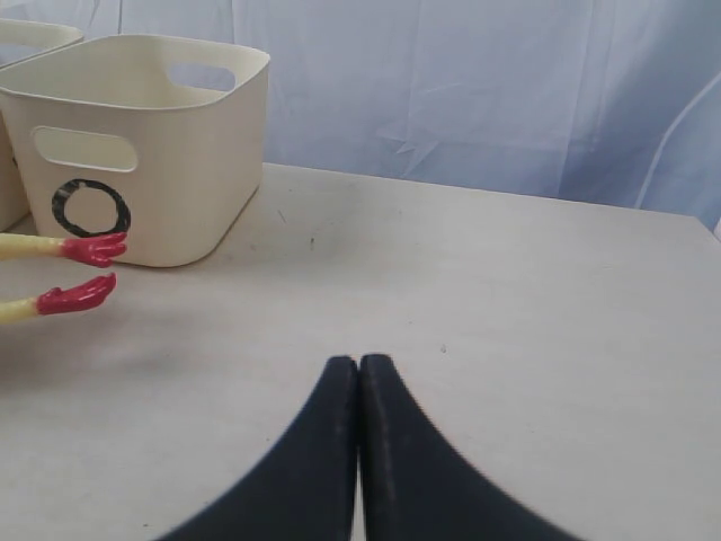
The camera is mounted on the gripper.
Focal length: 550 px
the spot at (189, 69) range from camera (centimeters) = 79.1
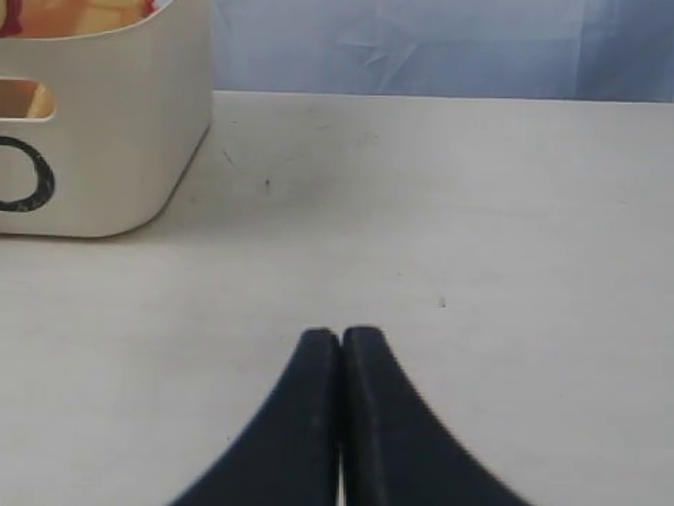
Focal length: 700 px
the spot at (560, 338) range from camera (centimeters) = 40.6
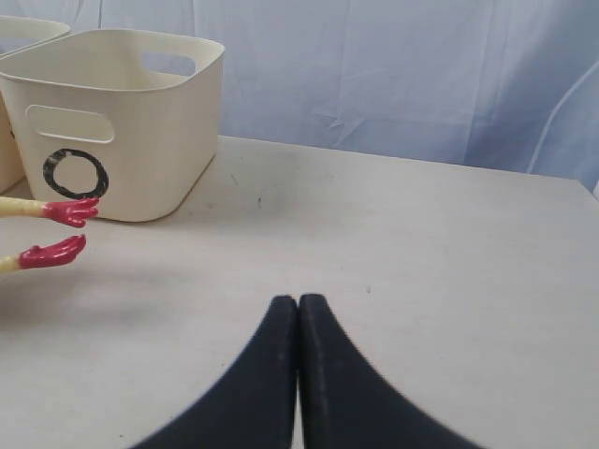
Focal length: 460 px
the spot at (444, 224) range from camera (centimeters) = 53.6
